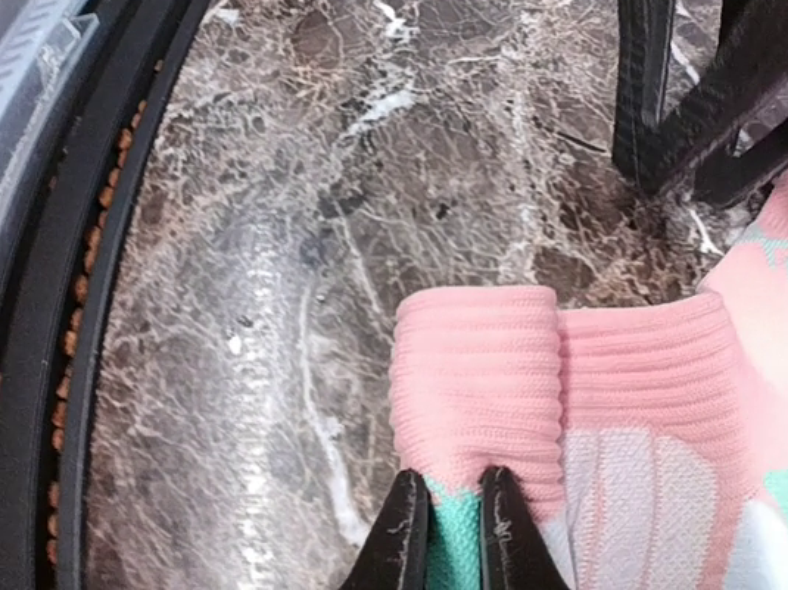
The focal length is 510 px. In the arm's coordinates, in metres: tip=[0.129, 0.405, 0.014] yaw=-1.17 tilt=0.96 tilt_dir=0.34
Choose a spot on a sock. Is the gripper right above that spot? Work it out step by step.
Sock: at (698, 442)
Spot straight below the gripper: (449, 493)
Gap right in the image ≈ 0.057 m
Gap up in the image ≈ 0.007 m
Image right, in the arm's axes = (cos(yaw), sin(yaw)) = (cos(-1.17), sin(-1.17)) = (0.390, -0.921)
Image up, in the arm's axes = (-sin(yaw), cos(yaw)) = (0.921, 0.390)
Move = gap right × image right + gap up × image up = 0.057 × (0.390, -0.921) + 0.007 × (0.921, 0.390) = (0.029, -0.050) m
Target = tip + move = (0.129, 0.405) + (0.029, -0.050) = (0.158, 0.355) m
Length of the move = √(0.029² + (-0.050)²) = 0.058 m
Lined up (within 0.02 m)? 0.058 ≥ 0.02, so no
